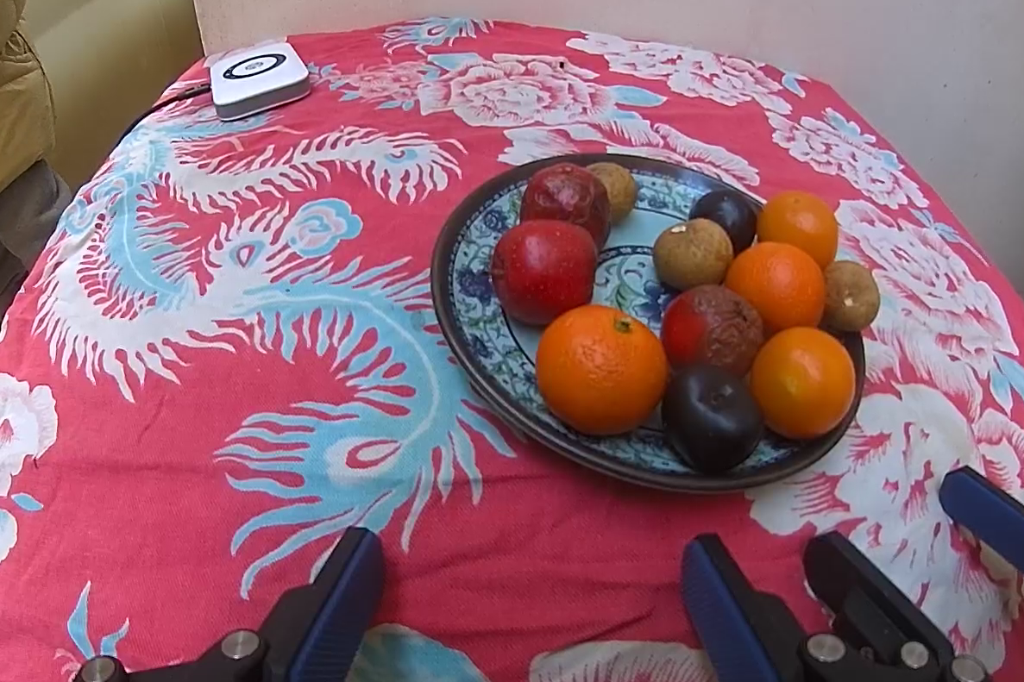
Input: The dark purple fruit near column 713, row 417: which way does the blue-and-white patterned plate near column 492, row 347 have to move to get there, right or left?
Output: Right.
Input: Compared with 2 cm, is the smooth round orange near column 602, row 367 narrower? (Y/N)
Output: N.
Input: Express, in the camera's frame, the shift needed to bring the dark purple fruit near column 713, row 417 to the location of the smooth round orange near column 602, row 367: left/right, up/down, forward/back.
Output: Left by 2.7 cm, then up by 1.2 cm, then forward by 0.2 cm.
